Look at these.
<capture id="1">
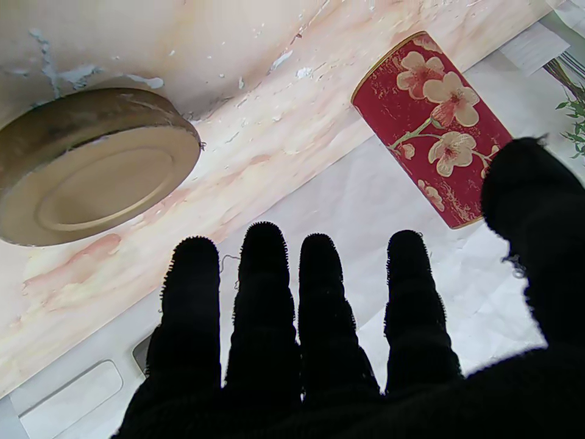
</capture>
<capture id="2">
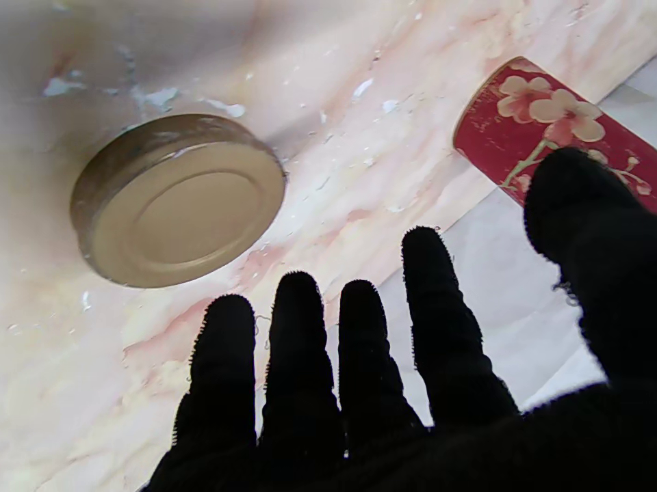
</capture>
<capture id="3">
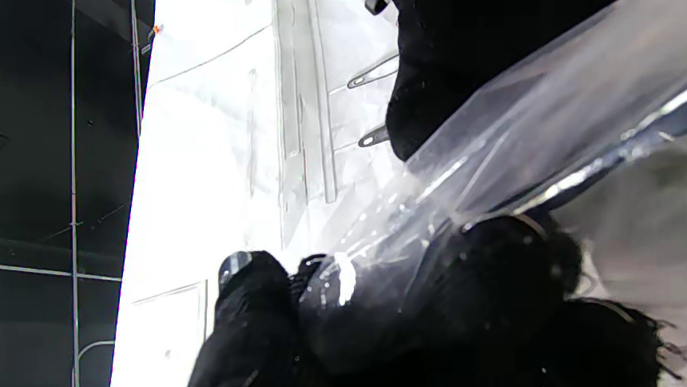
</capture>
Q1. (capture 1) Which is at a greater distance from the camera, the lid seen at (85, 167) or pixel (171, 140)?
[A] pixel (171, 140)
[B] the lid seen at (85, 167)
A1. [A] pixel (171, 140)

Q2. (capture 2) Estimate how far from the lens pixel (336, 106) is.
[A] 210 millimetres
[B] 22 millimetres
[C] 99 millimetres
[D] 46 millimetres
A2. [A] 210 millimetres

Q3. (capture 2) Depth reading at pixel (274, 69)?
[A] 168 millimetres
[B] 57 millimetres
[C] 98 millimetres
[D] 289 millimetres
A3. [A] 168 millimetres

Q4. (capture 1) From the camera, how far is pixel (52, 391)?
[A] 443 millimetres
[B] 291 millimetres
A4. [A] 443 millimetres

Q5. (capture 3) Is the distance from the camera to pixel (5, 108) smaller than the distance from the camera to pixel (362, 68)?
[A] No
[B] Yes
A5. [A] No

